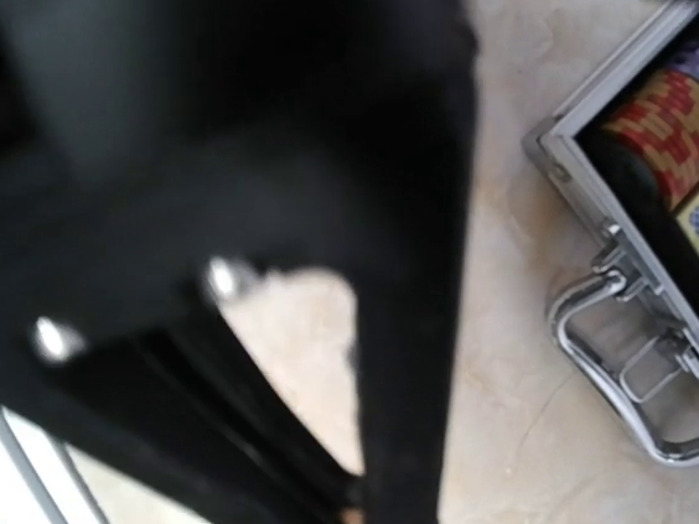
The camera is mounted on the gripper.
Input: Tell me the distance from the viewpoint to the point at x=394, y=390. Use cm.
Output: 6.0 cm.
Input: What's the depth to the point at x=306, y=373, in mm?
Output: 229 mm.
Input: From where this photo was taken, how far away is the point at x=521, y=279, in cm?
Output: 23.6 cm.
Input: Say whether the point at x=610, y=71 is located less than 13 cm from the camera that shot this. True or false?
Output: False.
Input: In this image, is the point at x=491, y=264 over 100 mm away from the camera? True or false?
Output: True.
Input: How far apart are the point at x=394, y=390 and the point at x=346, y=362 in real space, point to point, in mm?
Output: 172 mm.
